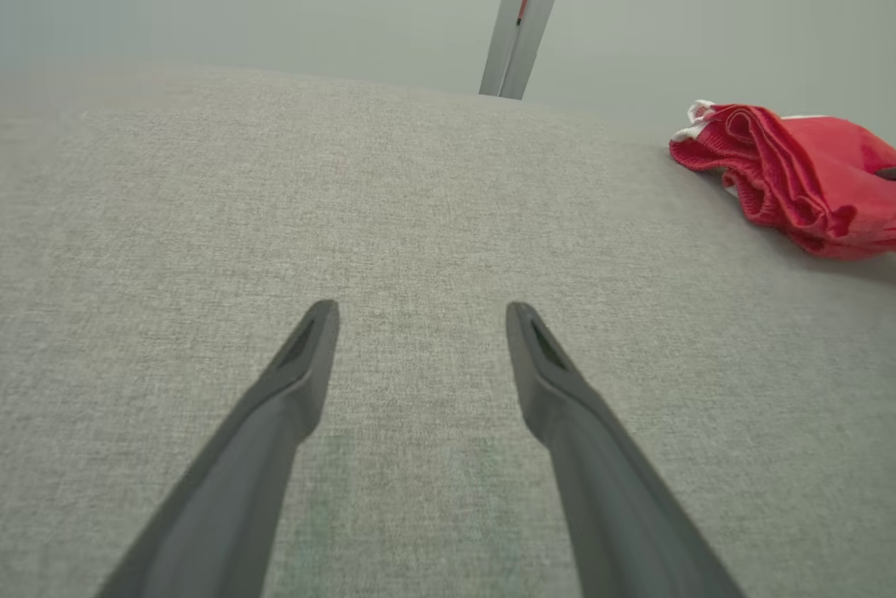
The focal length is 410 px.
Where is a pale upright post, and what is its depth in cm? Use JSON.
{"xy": [515, 46], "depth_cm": 63.6}
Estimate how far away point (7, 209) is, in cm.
18.9
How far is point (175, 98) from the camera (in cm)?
28.6
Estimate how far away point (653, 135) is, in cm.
34.8
